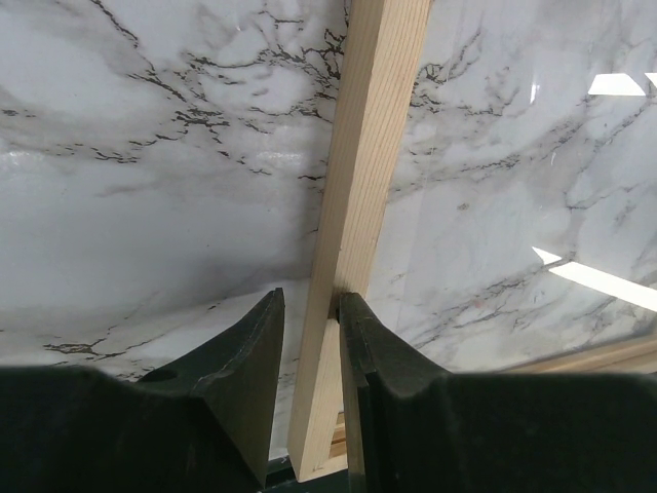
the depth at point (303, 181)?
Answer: 0.142 meters, roughly.
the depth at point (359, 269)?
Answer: 0.147 meters, roughly.
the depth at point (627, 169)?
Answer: 0.214 meters, roughly.
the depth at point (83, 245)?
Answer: 0.123 meters, roughly.
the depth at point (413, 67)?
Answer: 0.119 meters, roughly.
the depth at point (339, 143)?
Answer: 0.133 meters, roughly.
